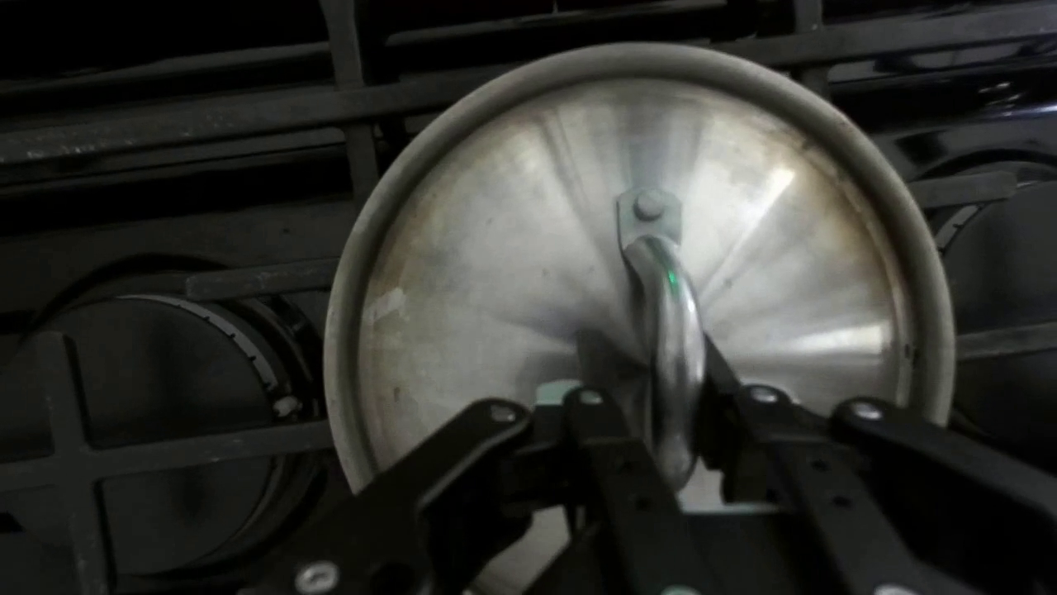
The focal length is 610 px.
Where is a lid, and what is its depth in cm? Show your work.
Location: (493, 275)
Edge pixels: (336, 283), (920, 216)
Apparent span = sqrt((920 - 336)^2 + (283 - 216)^2) = 588 px
Physical span: about 17.8 cm
Distance = focal length * physical span / apparent span = 610 * 17.8 / 588 = 18.5 cm
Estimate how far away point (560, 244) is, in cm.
17.8
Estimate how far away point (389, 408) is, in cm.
19.0
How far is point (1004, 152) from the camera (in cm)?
24.9
